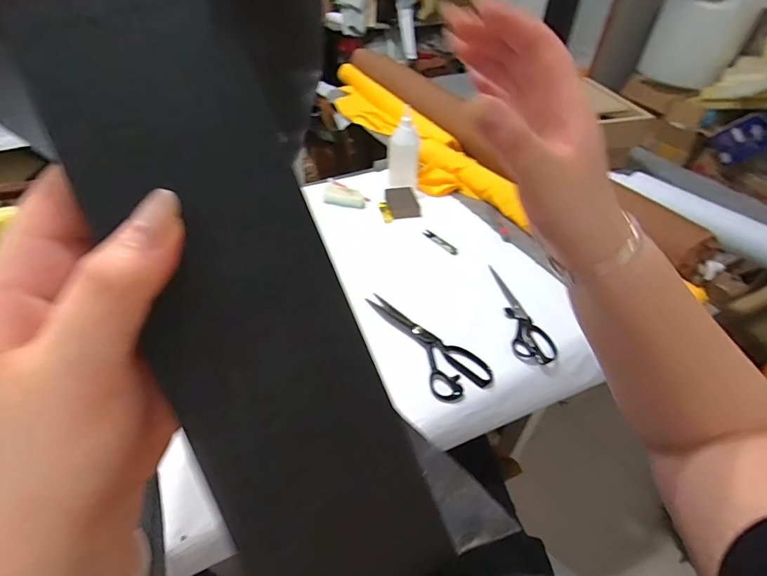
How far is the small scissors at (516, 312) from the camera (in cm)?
74.1
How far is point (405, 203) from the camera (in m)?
0.968
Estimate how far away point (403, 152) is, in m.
0.978
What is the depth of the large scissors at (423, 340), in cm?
67.5
